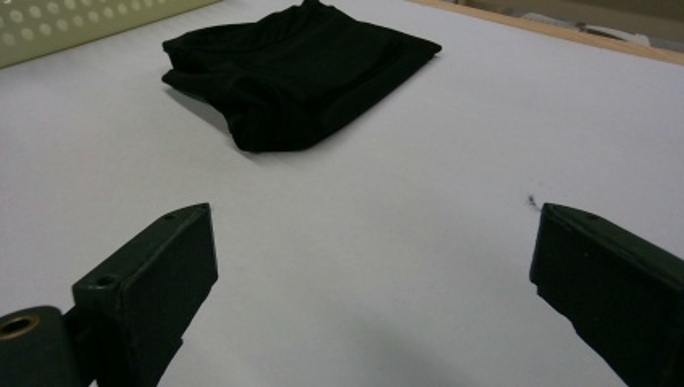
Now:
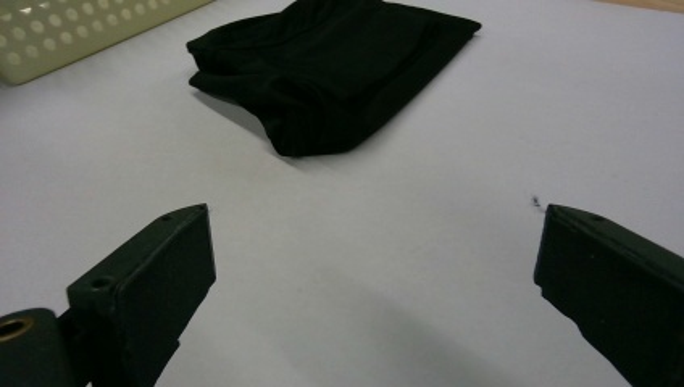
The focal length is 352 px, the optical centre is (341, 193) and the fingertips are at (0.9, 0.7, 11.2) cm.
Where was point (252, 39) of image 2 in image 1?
[227, 44]
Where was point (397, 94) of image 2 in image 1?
[357, 101]
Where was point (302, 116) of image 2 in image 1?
[261, 113]
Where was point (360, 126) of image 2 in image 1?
[317, 126]
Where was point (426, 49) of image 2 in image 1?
[388, 64]
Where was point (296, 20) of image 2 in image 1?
[271, 30]
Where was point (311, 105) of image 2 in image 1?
[271, 103]
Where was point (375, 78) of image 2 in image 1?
[336, 85]
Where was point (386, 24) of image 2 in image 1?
[353, 40]
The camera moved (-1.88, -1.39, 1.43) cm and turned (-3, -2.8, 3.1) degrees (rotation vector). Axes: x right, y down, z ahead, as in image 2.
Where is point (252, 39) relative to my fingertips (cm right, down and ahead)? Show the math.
In image 1: (227, 44)
Lens distortion: small
Corrected for the turn = (227, 44) rotated by (3, 2.8, -3.1) degrees = (235, 30)
Disparity in x = 235 - 252 = -17 px
Pixels from centre = 235 - 341 = -106 px
Depth = (focal length * move right - pixels from centre * move ahead) / disparity = (352 * (-1.88) - (-106) * 1.43) / (-17) = (-661.76 - (-151.58)) / (-17) = -510.18 / (-17) = 30.0 cm
Right of the camera = (x - centre x) * depth / focal length = (252 - 341) * 30.0 / 352 = -7.6 cm
Down from the camera = (y - centre y) * depth / focal length = (39 - 193) * 30.0 / 352 = -13.1 cm
Offset = (right, down, depth) - fingertips = (-7.6, -13.1, 30.0) - (0.9, 0.7, 11.2) = (-8.5, -13.8, 18.8) cm
Between the fingers? no
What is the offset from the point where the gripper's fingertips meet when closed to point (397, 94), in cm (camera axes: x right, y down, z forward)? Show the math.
In image 1: (357, 101)
Lens distortion: small
Corrected for the turn = (357, 101) rotated by (3, 2.8, -3.1) degrees = (369, 79)
Disparity in x = 369 - 397 = -28 px
Pixels from centre = 369 - 341 = 28 px
Depth = (focal length * move right - pixels from centre * move ahead) / disparity = (352 * (-1.88) - 28 * 1.43) / (-28) = (-661.76 - 40.04) / (-28) = -701.8 / (-28) = 25.1 cm
Right of the camera = (x - centre x) * depth / focal length = (397 - 341) * 25.1 / 352 = 4.0 cm
Down from the camera = (y - centre y) * depth / focal length = (94 - 193) * 25.1 / 352 = -7.1 cm
Offset = (right, down, depth) - fingertips = (4.0, -7.1, 25.1) - (0.9, 0.7, 11.2) = (3.1, -7.8, 13.9) cm
Between the fingers? no
